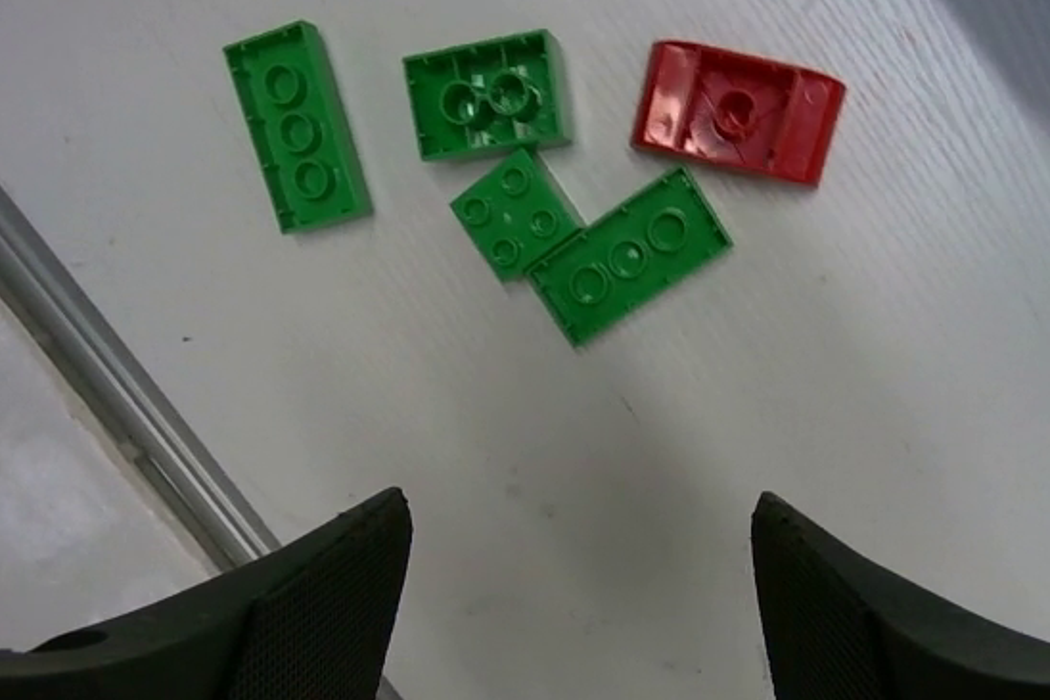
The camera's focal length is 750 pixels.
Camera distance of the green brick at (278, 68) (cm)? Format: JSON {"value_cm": 25.3}
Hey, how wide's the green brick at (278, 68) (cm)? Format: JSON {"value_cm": 3.5}
